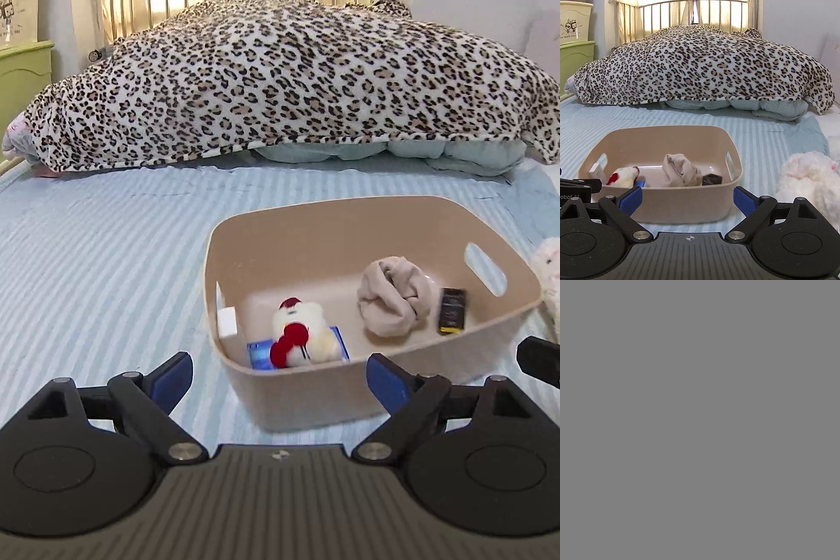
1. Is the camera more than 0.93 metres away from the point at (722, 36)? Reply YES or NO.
NO.
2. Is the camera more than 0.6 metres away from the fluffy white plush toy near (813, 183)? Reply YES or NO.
NO.
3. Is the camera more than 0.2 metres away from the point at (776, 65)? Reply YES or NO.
YES.
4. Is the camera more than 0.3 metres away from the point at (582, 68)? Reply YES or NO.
YES.
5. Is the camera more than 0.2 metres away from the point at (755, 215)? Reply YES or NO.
NO.
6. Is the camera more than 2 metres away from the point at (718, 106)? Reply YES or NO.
NO.
